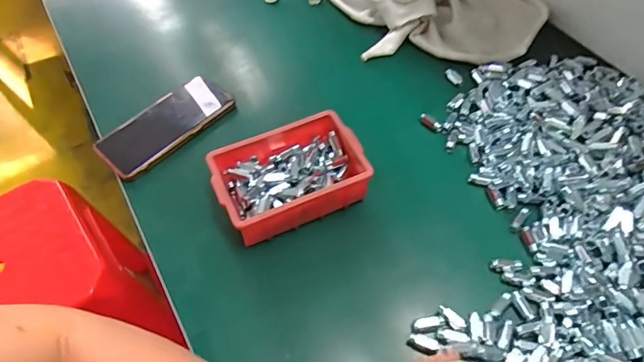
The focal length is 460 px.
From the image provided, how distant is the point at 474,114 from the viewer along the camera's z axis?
554 millimetres

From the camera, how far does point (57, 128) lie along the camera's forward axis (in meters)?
1.643

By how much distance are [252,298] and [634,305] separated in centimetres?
34.2

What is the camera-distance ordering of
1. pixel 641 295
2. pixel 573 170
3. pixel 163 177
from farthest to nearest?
pixel 163 177 > pixel 573 170 > pixel 641 295

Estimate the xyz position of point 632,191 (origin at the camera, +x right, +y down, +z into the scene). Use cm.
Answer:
(29.9, 1.0, 44.5)

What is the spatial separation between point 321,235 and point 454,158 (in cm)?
17.9

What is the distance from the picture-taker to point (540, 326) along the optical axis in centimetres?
41.1

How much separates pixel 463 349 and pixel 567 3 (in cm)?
51.2

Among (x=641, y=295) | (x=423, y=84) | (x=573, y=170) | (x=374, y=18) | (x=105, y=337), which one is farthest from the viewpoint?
(x=374, y=18)

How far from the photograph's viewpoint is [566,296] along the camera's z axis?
419mm

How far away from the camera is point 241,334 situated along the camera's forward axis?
0.422 meters

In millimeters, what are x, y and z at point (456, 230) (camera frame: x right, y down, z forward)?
(141, 52, 484)

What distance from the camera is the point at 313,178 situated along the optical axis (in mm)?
477

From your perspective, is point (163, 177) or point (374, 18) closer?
point (163, 177)

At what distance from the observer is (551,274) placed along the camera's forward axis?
0.438 meters

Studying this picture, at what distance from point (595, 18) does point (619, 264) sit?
1.272 feet

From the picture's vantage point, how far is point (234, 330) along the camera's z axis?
0.424m

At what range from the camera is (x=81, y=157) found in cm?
160.0

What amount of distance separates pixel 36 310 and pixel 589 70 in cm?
64.4

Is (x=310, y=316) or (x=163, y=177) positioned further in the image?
(x=163, y=177)

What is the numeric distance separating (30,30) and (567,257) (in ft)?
8.334

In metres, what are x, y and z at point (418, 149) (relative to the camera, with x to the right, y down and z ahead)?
(0.113, -0.037, 0.539)

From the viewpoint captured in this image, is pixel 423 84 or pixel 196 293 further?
pixel 423 84
